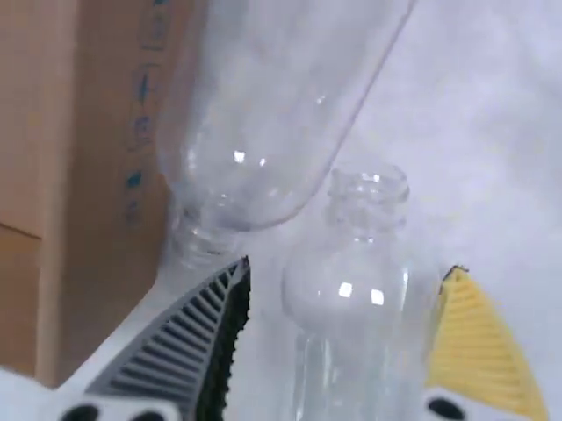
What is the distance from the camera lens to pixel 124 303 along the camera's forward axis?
5.02 inches

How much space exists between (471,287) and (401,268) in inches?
1.12

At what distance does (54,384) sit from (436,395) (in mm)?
92

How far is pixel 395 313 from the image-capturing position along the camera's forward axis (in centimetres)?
13.9

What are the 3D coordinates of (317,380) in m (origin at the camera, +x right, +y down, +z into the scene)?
(0.013, 0.066, 0.154)

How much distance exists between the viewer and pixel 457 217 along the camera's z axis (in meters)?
0.124

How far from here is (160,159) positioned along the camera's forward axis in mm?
122

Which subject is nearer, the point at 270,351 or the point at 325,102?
the point at 325,102

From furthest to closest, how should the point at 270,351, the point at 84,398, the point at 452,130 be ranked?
the point at 270,351
the point at 452,130
the point at 84,398

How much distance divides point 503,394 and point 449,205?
0.060 meters

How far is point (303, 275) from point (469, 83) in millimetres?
80

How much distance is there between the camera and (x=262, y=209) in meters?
0.137

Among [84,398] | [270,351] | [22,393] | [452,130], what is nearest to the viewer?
[84,398]

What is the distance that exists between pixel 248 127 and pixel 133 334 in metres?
0.101

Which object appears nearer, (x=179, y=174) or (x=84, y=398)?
(x=84, y=398)

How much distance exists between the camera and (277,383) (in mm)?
158

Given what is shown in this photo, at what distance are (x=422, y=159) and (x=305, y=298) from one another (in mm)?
63

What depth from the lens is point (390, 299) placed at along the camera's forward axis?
0.137 metres

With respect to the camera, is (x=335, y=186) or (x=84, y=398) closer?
(x=84, y=398)

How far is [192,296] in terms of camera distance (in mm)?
108

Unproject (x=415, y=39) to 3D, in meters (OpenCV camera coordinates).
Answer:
(0.038, -0.049, 0.113)

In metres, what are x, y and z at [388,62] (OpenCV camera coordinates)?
(0.031, -0.043, 0.116)

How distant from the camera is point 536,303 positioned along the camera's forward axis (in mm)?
128
